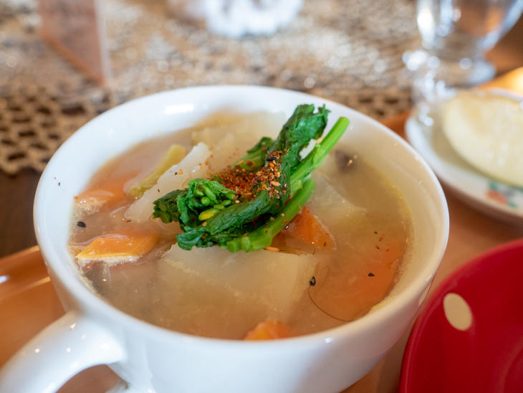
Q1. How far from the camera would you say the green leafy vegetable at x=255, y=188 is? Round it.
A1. Roughly 18 cm.

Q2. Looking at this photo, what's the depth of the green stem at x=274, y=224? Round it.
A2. Roughly 19 cm.

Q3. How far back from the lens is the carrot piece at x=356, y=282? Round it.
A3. Roughly 18 cm.

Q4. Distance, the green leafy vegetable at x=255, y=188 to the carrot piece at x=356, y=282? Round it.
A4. Roughly 4 cm.

